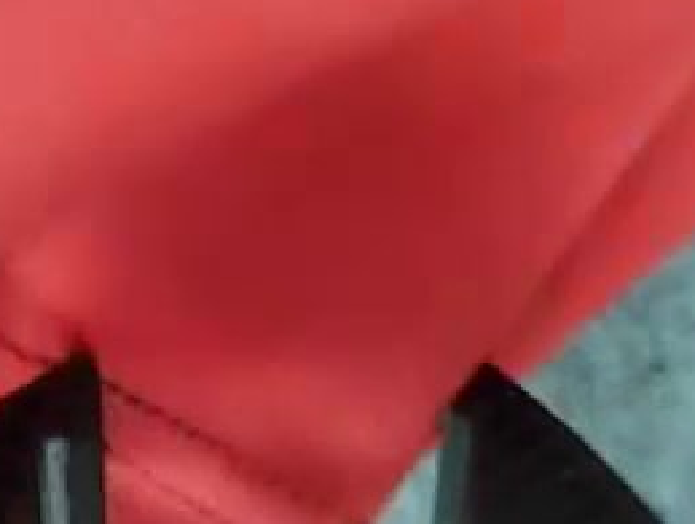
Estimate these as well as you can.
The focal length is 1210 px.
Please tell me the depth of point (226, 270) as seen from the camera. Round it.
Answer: 12 centimeters
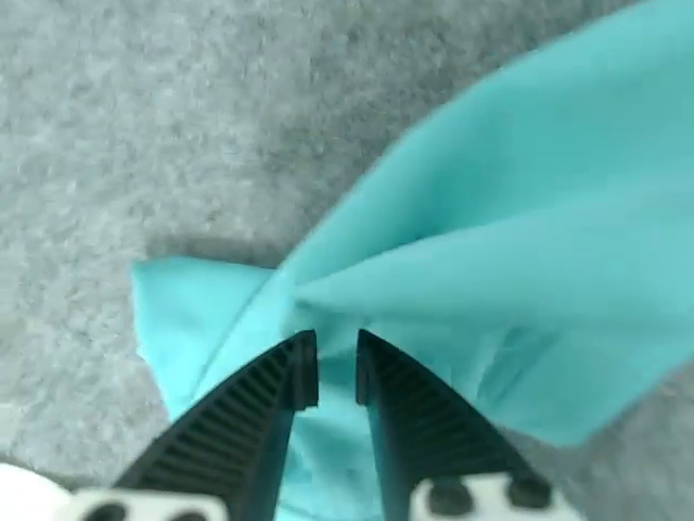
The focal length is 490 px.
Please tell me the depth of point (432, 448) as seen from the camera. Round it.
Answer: 9 centimeters
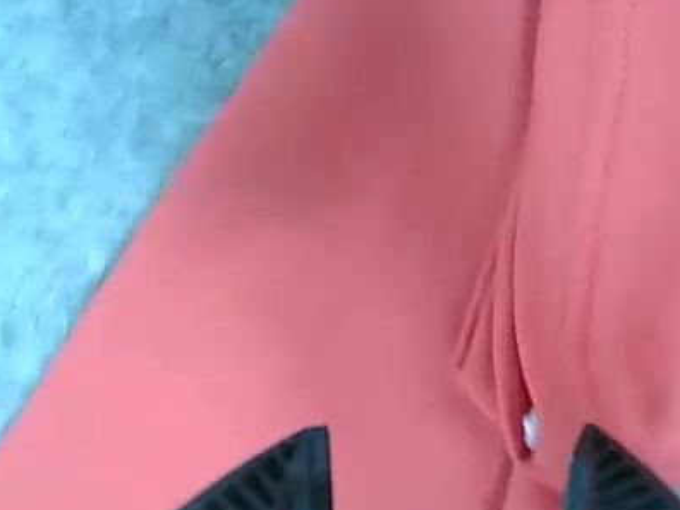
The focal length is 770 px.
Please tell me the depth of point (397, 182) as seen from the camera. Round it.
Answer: 18 centimeters
